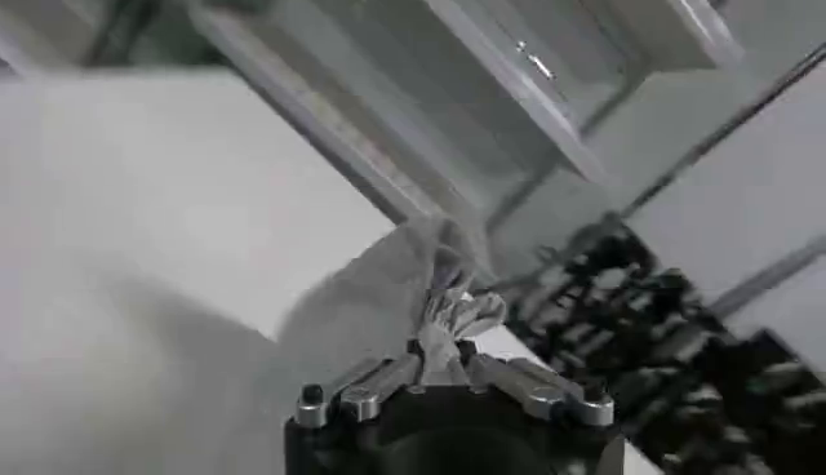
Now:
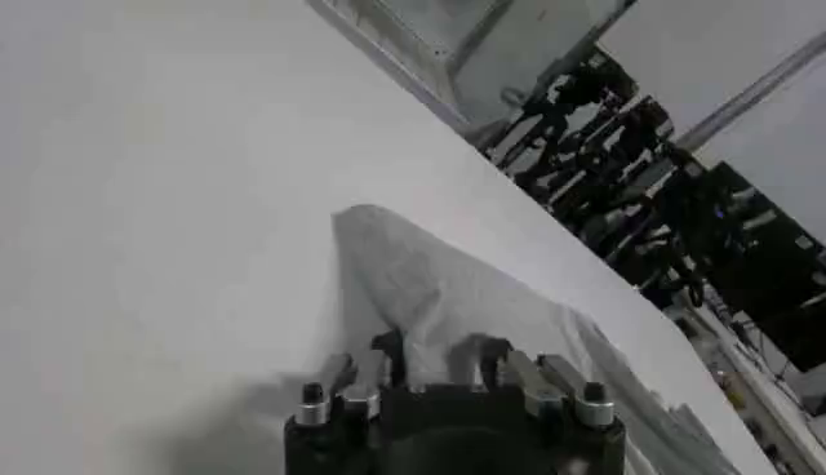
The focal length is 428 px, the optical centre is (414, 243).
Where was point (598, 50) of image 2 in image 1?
[622, 226]
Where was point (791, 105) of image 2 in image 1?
out of view
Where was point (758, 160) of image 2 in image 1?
[805, 330]
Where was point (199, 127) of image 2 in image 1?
[284, 334]
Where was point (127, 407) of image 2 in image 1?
out of view
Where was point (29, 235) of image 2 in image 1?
[188, 430]
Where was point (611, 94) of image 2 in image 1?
[635, 266]
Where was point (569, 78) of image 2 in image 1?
[596, 244]
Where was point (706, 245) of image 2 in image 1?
[752, 420]
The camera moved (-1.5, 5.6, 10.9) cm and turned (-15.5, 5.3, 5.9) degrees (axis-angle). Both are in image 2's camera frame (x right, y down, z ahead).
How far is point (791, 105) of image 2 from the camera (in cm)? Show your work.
In image 1: out of view, so can't triangulate
Depth ≈ 172.3 cm
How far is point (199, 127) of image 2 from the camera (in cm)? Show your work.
In image 1: (284, 334)
Lens distortion: small
With the camera's turn undone = (284, 334) rotated by (15.5, -5.3, -5.9) degrees = (247, 233)
Shift in y = 233 − 127 = 106 px
Pixels from centre = 233 − 243 = -10 px
Depth = (focal length × move down − pixels from centre × move ahead) / shift = (428 × 5.6 − (-10) × 10.9) / 106 = (2396.8 − (-109)) / 106 = 2505.8 / 106 = 23.6 cm
